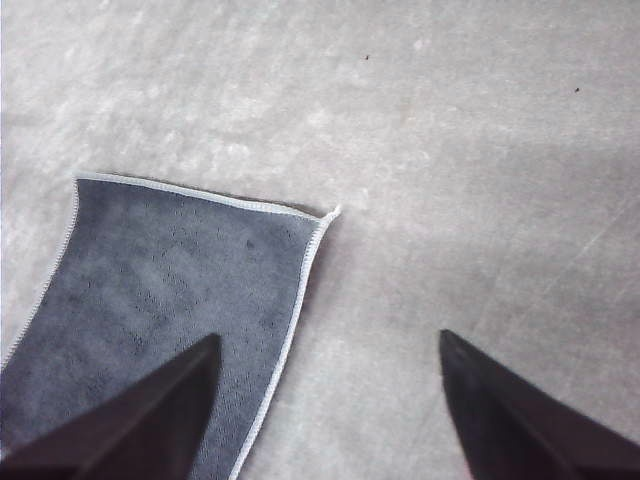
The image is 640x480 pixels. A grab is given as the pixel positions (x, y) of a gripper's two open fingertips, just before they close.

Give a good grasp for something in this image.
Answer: [[161, 204], [172, 173]]

